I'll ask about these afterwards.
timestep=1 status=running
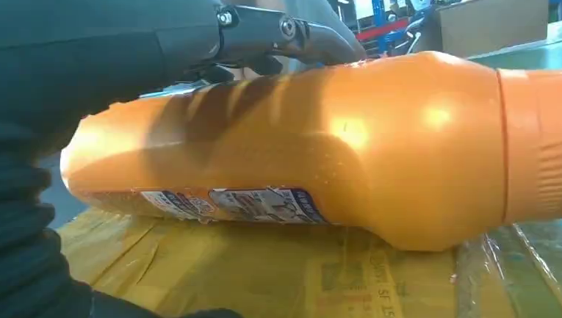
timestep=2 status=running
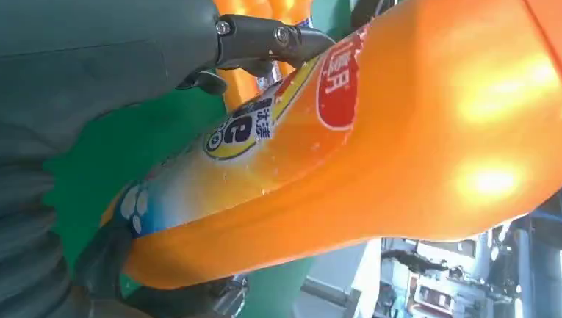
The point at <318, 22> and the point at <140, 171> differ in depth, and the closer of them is the point at <140, 171>.
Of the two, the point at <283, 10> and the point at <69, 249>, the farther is the point at <283, 10>.
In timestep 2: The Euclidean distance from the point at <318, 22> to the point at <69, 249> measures 53.0 centimeters.
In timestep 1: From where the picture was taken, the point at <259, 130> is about 11.8 centimeters away.
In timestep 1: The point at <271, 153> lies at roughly 11.6 centimeters from the camera.
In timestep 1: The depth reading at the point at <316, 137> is 10.6 centimeters.
